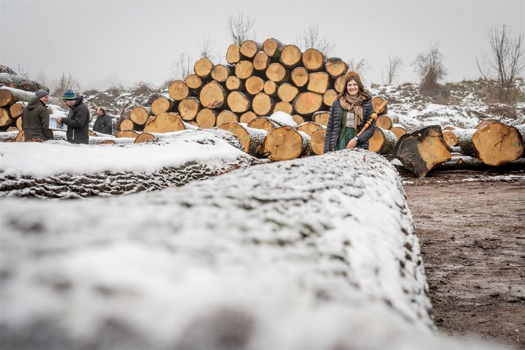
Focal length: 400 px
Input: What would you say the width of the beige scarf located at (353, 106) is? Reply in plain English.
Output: The beige scarf located at (353, 106) measures 0.29 m across.
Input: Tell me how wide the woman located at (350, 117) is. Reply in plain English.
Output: The real-world width of the woman located at (350, 117) is close to 0.57 m.
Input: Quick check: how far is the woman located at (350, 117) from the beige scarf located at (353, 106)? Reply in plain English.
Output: The beige scarf located at (353, 106) lies at a distance from the woman located at (350, 117) of about 0.13 m.
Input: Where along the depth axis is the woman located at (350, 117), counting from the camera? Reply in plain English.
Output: The woman located at (350, 117) is at a depth of 4.93 m.
